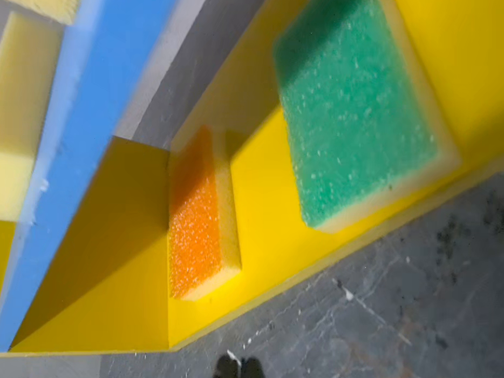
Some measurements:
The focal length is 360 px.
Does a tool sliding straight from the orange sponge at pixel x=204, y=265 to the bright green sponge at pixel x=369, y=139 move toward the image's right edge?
Yes.
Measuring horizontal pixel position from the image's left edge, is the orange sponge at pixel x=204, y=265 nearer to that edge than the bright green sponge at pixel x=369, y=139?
Yes.
